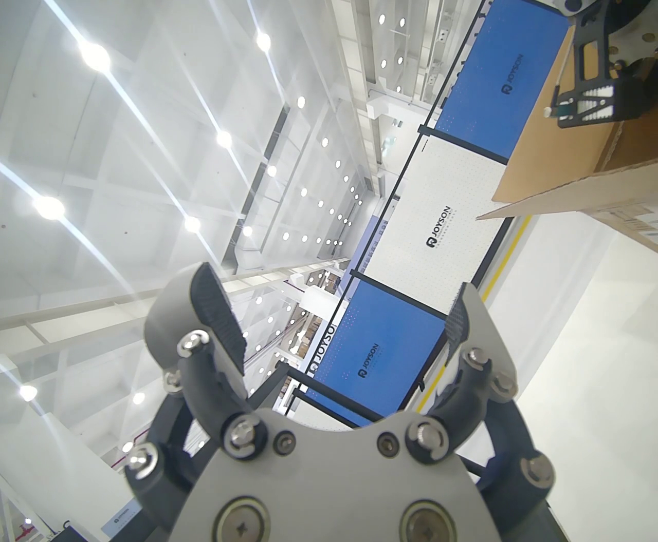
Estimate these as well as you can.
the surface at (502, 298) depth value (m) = 1.85
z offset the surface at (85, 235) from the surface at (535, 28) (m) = 3.98
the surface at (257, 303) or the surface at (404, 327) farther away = surface at (257, 303)
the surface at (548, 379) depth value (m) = 1.08
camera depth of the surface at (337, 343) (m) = 2.48
